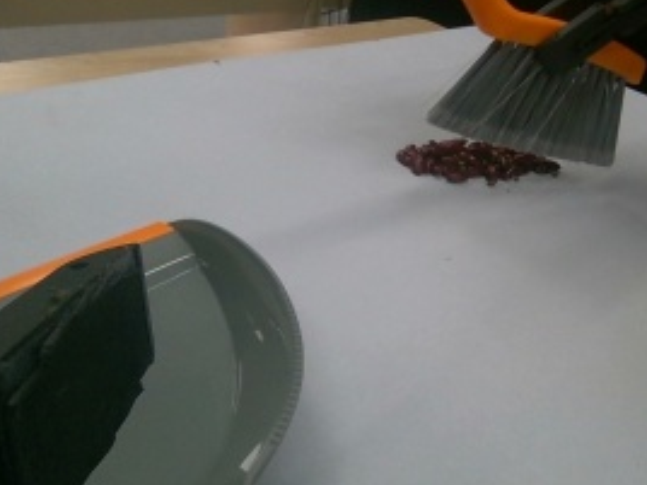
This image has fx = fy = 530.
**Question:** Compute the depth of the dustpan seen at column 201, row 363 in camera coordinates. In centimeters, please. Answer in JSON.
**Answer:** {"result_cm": 20.7}

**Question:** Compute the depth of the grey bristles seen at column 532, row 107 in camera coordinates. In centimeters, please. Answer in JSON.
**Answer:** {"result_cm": 31.3}

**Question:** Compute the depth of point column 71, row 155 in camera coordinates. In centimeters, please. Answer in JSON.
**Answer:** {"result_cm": 31.4}

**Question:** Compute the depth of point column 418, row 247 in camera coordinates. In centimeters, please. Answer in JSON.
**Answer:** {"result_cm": 28.9}

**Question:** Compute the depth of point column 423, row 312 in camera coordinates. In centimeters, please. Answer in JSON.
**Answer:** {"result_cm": 24.9}

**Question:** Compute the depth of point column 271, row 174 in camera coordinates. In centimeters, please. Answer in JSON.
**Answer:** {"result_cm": 32.7}

